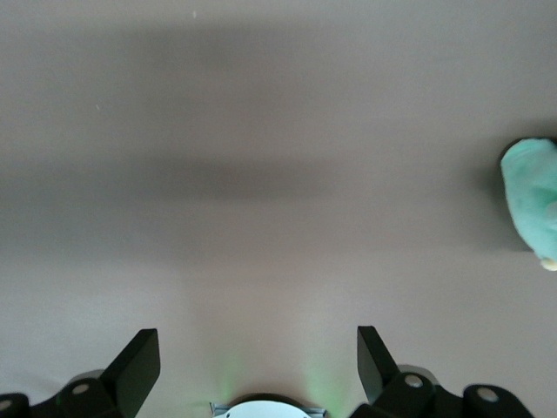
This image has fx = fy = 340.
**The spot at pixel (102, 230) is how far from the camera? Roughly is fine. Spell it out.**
Thirty-six centimetres

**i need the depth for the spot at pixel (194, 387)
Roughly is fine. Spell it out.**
Fifty-two centimetres

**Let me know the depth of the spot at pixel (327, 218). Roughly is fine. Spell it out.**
Thirty-three centimetres

